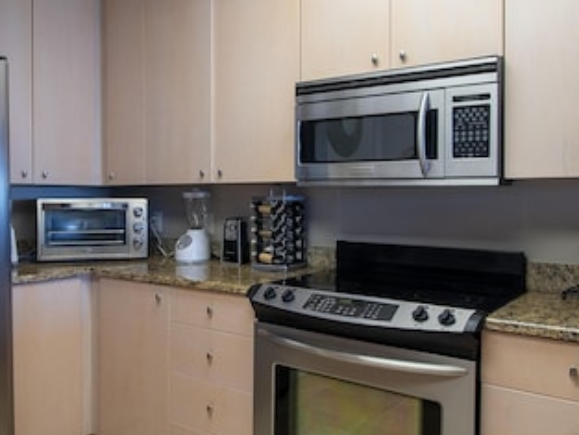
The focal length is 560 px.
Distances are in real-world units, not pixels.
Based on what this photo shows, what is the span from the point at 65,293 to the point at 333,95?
60.1 inches

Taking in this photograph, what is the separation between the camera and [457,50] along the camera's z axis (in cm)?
198

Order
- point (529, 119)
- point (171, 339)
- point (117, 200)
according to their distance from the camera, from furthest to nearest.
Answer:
point (117, 200)
point (171, 339)
point (529, 119)

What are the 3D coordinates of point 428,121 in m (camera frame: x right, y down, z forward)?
(0.48, -0.34, 2.01)

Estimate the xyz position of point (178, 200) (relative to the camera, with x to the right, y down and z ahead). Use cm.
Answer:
(-66, -10, 326)

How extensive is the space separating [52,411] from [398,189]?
1883mm

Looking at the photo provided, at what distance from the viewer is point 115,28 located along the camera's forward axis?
302 centimetres

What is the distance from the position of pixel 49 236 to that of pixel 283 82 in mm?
1412

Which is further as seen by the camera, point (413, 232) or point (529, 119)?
point (413, 232)

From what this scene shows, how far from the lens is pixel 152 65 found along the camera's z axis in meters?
2.86

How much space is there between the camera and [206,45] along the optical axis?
2632mm

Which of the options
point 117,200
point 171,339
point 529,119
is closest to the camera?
point 529,119

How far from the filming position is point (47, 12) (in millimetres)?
2859

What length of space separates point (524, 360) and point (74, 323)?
1963 millimetres

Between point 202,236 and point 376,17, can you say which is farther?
point 202,236

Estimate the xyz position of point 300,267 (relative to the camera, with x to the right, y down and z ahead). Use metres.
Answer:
(0.05, 0.23, 2.66)

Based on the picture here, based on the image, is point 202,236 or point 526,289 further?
point 202,236

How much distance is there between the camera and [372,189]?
8.39ft

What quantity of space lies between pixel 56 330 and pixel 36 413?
0.38 meters

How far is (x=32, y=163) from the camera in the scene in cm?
284

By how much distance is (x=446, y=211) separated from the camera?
237 cm

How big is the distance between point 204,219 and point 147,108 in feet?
2.26

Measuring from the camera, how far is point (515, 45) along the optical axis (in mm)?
1890
